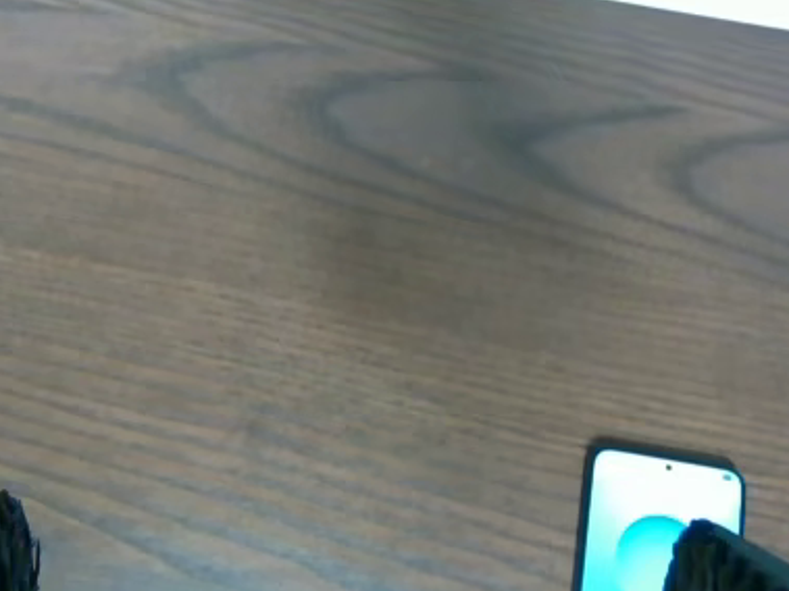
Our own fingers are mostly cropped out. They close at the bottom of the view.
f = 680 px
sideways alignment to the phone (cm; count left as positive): -14.4
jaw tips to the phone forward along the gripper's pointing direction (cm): 18.3
